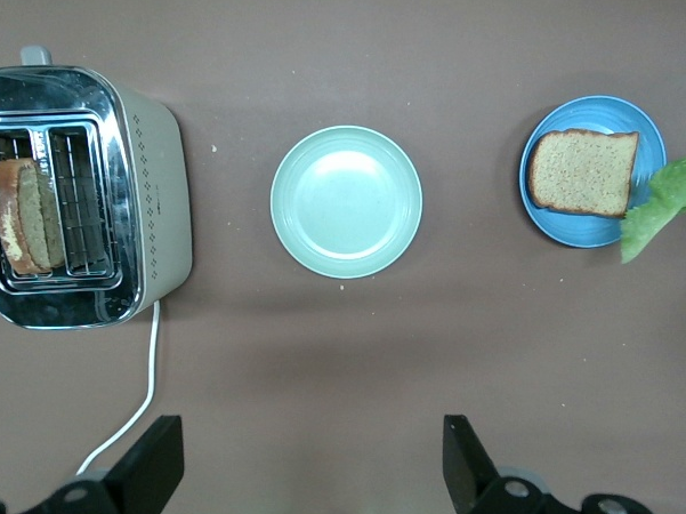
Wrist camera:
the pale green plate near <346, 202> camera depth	59.2 cm.
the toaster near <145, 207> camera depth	44.0 cm.
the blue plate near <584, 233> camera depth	60.2 cm.
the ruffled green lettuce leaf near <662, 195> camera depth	56.5 cm.
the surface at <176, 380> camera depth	63.4 cm.
